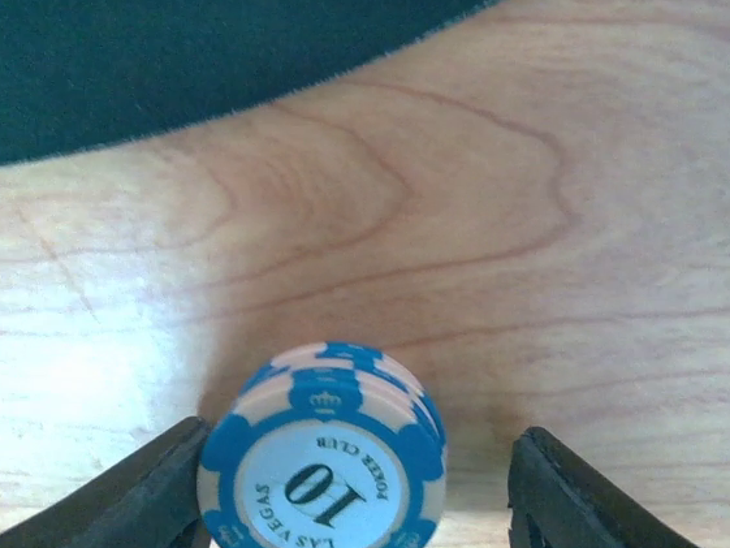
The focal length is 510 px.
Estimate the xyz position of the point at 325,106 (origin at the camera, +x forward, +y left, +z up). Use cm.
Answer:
(8.1, 0.6, 2.7)

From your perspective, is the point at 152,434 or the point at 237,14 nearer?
the point at 237,14

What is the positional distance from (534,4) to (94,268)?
3.31 inches

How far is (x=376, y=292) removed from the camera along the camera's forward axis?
0.294 feet

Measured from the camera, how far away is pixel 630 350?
9.4 centimetres

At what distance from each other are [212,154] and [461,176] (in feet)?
0.135

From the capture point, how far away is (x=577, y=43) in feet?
0.261

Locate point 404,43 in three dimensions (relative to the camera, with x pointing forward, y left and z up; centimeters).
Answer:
(7.7, -0.6, 3.5)

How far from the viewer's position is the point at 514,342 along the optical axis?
0.093 m

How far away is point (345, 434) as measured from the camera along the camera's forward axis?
7.7 centimetres

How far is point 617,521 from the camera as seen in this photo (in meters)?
0.060

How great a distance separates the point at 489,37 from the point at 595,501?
0.224 ft

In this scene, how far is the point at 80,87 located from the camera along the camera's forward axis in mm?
78

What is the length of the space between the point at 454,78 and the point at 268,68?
0.096 ft

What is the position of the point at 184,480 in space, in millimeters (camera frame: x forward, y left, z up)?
(75, 27, -31)

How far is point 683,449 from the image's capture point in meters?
0.099

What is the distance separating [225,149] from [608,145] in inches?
2.48

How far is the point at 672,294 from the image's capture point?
0.298 ft

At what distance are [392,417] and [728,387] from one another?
6.8cm
